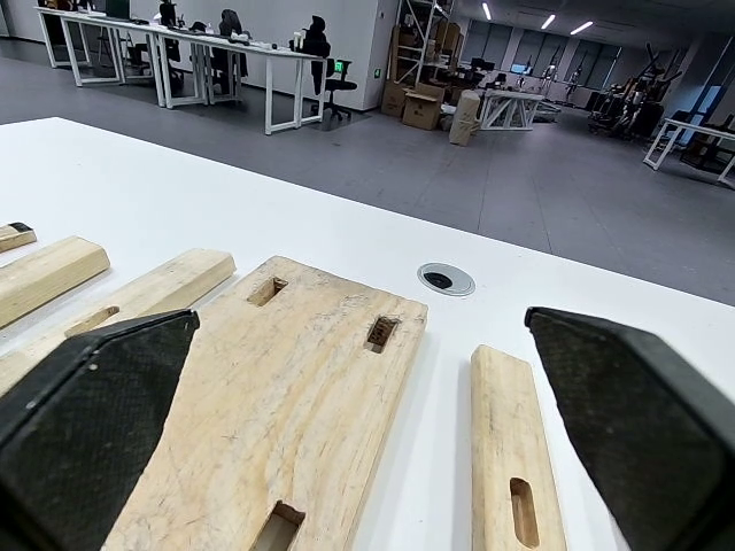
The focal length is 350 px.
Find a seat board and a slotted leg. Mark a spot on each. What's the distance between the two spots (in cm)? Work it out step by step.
Seat board: at (287, 378), depth: about 19.5 cm
Slotted leg: at (510, 460), depth: about 18.0 cm
Offset across the image: about 12.5 cm
Depth offset = 19.5 - 18.0 = 1.5 cm
Straight-line distance = sqrt(offset across the image^2 + depth offset^2) = sqrt(12.5^2 + 1.5^2) = 12.6 cm
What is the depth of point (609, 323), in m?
0.071
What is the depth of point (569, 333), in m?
0.077
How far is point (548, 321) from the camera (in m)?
0.085
